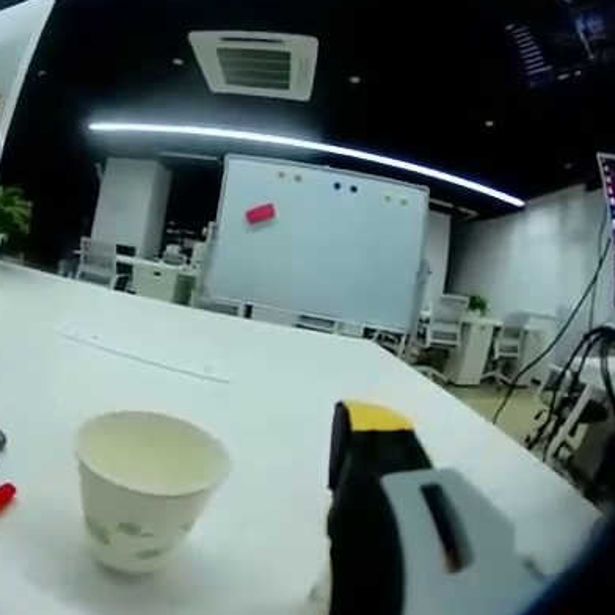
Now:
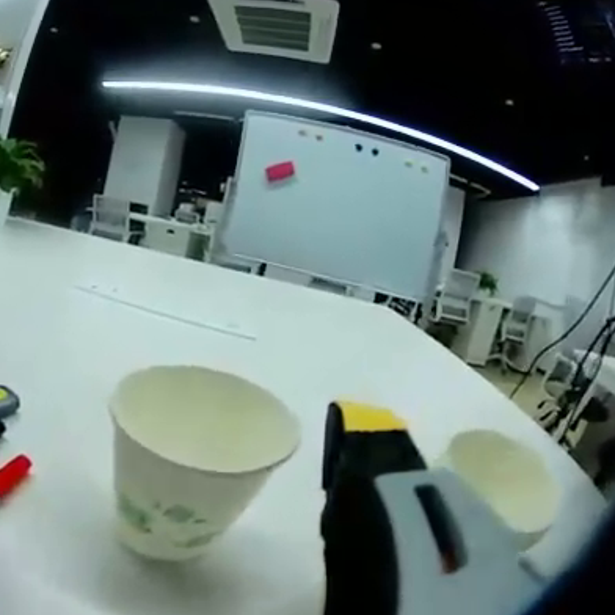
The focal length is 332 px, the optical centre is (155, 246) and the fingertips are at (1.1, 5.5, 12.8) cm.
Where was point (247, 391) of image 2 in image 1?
[192, 434]
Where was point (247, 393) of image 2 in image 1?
[192, 435]
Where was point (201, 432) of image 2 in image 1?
[148, 465]
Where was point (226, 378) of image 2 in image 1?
[177, 423]
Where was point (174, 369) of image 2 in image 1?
[134, 415]
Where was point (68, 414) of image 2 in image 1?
[49, 450]
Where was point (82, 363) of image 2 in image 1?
[63, 405]
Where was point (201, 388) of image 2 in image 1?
[154, 431]
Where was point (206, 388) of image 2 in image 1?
[158, 431]
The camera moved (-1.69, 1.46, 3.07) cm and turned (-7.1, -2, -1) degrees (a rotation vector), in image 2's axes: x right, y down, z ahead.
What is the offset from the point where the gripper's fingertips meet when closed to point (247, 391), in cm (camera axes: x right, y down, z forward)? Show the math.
In image 1: (192, 434)
Lens distortion: too large to triangulate
Estimated depth ≈ 13.3 cm
Right of the camera ≈ 4.0 cm
Down from the camera ≈ 6.4 cm
Offset = (right, down, depth) − fingertips = (4.0, 6.4, 13.3) − (1.1, 5.5, 12.8) = (2.9, 0.9, 0.5) cm
Would closing now pinch that exact spot? maybe
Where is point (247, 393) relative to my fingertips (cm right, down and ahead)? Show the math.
In image 1: (192, 435)
Lens distortion: large, but it has little effect on this depth
With the camera's turn undone = (192, 435) rotated by (7.1, 2, 1) degrees = (198, 385)
Parallax in x = 198 − 247 = -49 px
Pixels from centre = 198 − 155 = 43 px
Depth = (focal length × move right − pixels from centre × move ahead) ÷ parallax = (332 × (-1.69) − 43 × 3.07) ÷ (-49) = (-561.08 − 132.01) ÷ (-49) = -693.09 ÷ (-49) = 14.1 cm
Right of the camera ≈ 4.3 cm
Down from the camera ≈ 6.9 cm
Offset = (right, down, depth) − fingertips = (4.3, 6.9, 14.1) − (1.1, 5.5, 12.8) = (3.2, 1.4, 1.3) cm
Would closing now pinch that exact spot? maybe
